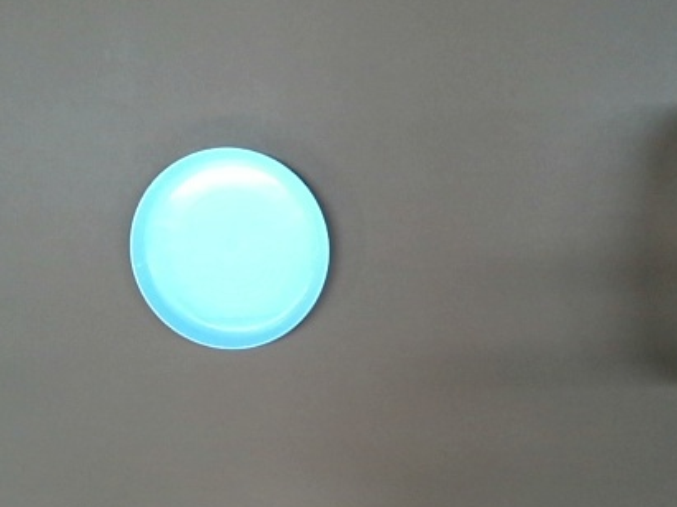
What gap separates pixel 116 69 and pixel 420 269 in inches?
13.08

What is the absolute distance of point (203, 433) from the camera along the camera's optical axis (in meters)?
0.62

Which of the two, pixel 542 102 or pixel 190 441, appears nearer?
pixel 542 102

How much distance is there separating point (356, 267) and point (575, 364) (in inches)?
8.97

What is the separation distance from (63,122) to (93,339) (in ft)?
0.68

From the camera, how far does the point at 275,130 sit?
1.942 feet

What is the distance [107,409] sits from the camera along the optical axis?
0.63 m

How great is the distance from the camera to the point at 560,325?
597 mm

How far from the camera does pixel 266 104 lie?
0.59 meters

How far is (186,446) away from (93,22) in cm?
40.9

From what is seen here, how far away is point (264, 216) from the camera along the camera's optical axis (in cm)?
59.4

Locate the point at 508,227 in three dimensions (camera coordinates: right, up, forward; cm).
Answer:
(15.6, 2.3, 59.1)

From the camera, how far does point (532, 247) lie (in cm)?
59.1

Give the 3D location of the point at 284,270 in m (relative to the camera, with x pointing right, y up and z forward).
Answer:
(-0.051, -0.017, 0.597)

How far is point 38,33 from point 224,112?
0.18 m

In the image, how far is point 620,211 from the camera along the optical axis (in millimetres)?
584

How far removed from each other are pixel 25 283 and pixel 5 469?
0.653 ft

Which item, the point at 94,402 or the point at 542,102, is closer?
the point at 542,102

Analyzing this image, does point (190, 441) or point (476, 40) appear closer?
point (476, 40)

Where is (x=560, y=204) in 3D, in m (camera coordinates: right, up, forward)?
(0.202, 0.043, 0.586)

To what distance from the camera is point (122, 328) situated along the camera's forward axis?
0.62 m
